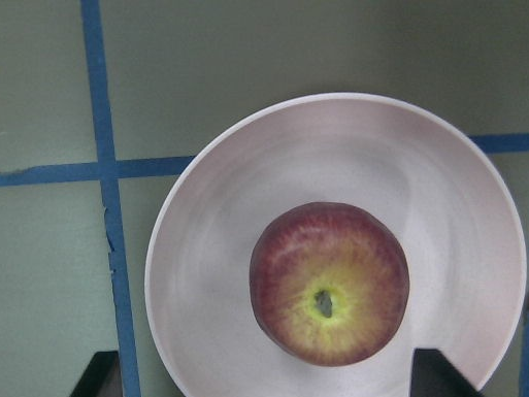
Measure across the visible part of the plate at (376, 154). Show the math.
True size ≈ 19.4 cm
Opposite edges: (183, 392), (484, 155)
Size in the image = √((484 - 183)² + (392 - 155)²) = 383 px
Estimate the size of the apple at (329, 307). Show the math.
True size ≈ 7.3 cm
Opposite edges: (329, 202), (329, 365)
Size in the image = 365 - 202 = 163 px
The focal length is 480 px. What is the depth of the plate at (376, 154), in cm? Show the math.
Distance from the camera = focal length · true size / size in the image = 480 · 19.4 / 383 = 24.3 cm
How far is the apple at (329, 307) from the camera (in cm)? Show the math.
Distance from the camera = focal length · true size / size in the image = 480 · 7.3 / 163 = 21.5 cm
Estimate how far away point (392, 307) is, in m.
0.204
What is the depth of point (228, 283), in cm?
27.4
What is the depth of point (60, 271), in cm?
27.9
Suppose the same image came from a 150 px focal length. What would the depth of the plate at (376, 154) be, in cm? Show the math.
Distance from the camera = focal length · true size / size in the image = 150 · 19.4 / 383 = 7.6 cm
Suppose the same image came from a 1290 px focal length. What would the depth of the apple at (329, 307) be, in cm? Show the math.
Distance from the camera = focal length · true size / size in the image = 1290 · 7.3 / 163 = 57.8 cm
